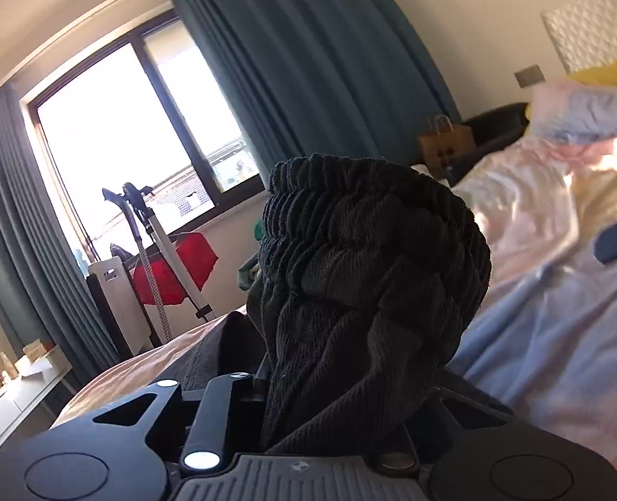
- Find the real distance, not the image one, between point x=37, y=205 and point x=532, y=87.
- 9.1 ft
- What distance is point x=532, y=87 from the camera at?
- 4.0 ft
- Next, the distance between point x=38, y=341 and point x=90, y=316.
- 1.3 ft
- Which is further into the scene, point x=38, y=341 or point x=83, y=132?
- Point x=83, y=132
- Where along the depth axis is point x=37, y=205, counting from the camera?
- 4.8 ft
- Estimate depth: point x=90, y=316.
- 5.2 ft
